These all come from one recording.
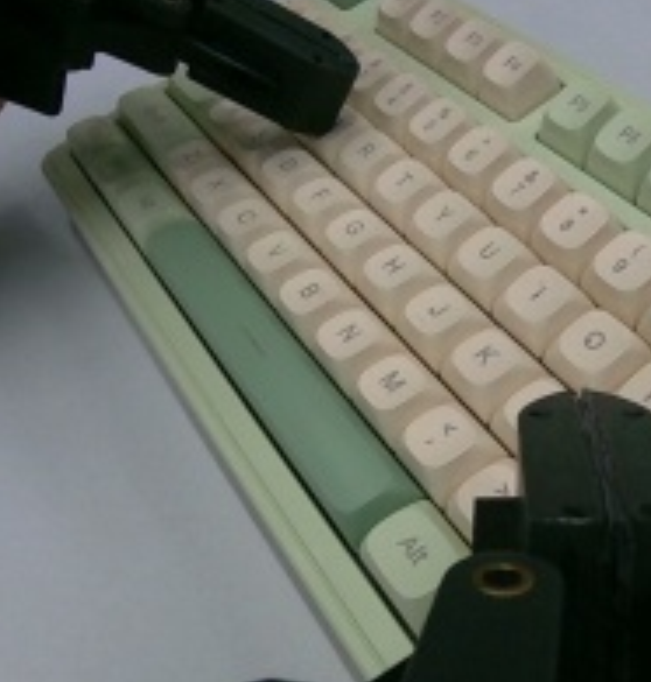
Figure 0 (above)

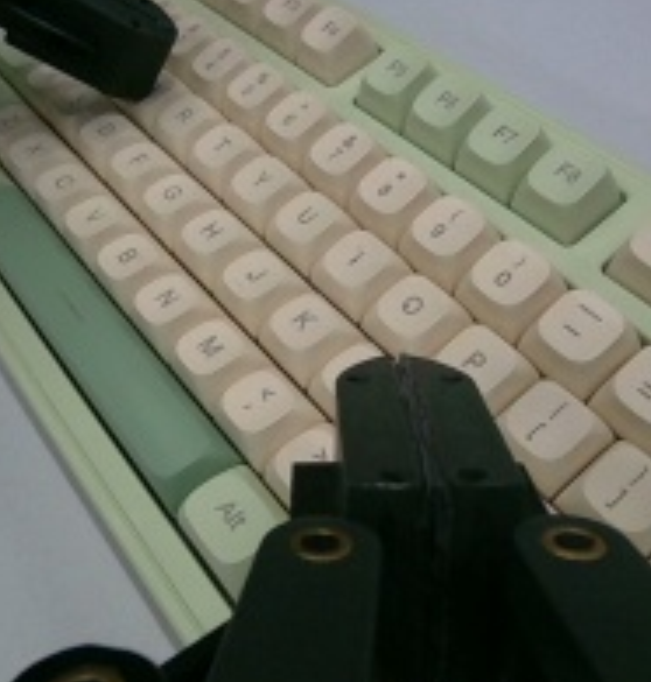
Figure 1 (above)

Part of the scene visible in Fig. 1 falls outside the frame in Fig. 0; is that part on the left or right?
right
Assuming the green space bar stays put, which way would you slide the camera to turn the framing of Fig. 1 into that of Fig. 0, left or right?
left
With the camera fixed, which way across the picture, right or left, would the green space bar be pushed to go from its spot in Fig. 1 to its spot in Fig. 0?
right
